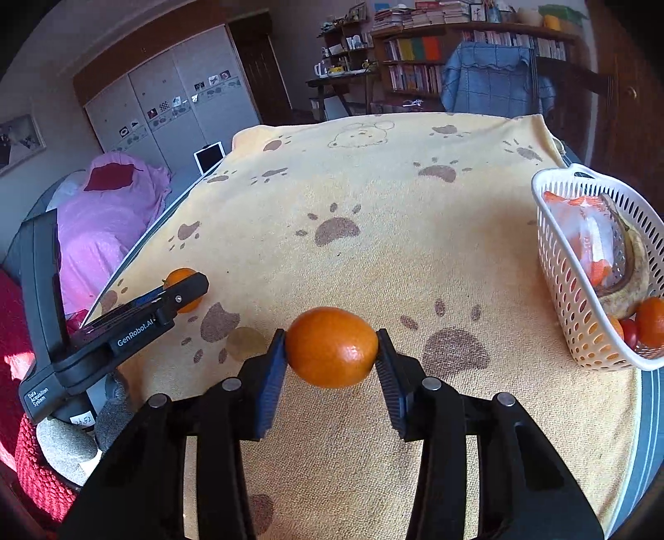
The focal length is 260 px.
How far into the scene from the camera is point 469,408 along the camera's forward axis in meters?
0.064

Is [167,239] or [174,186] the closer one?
[167,239]

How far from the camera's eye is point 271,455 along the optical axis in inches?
4.97

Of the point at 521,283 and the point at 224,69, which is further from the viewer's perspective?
the point at 224,69

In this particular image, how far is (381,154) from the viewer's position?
0.325 metres

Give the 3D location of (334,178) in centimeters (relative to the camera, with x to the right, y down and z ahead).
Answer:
(0.6, -11.5, 30.0)

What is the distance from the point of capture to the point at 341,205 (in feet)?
0.889

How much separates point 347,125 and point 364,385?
450 mm

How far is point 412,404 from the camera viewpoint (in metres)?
0.068

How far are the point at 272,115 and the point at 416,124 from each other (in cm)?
453.5

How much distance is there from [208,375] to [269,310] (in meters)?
0.075

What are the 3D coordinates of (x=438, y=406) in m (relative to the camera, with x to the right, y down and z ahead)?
(0.031, 0.039, 0.061)

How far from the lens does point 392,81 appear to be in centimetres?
163.7

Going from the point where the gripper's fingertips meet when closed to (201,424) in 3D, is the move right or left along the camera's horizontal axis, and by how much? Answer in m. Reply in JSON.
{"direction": "left", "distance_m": 0.035}

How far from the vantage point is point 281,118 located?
4.090 meters

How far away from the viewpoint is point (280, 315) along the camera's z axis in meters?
0.200

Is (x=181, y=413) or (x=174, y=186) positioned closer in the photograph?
(x=181, y=413)

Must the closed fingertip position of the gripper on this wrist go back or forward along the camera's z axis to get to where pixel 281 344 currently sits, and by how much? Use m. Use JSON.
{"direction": "back", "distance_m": 0.025}

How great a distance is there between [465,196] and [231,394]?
26.4cm

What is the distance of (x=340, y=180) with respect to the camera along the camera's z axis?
0.966 feet

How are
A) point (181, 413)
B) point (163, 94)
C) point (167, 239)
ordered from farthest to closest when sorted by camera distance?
point (163, 94) > point (167, 239) > point (181, 413)

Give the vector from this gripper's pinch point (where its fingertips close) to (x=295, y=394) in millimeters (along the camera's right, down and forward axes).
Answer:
(-23, 43, 24)

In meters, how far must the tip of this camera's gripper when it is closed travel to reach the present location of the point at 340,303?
0.066

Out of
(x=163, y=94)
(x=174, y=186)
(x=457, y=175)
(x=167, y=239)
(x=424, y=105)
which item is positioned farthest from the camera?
(x=163, y=94)

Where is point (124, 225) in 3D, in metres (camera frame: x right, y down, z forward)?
(-1.110, -0.257, 1.044)

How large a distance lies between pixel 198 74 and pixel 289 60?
193.8 centimetres
